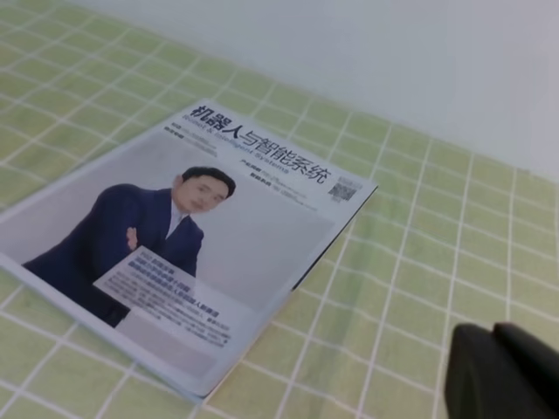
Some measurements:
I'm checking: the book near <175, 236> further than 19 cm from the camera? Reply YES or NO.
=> YES.
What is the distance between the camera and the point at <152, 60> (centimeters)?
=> 59.3 cm.
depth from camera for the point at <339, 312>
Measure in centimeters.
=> 40.3 cm.
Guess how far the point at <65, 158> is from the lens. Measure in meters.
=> 0.456 m.
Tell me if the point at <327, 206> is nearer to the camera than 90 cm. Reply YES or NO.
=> YES.
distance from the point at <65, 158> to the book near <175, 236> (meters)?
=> 0.123 m.
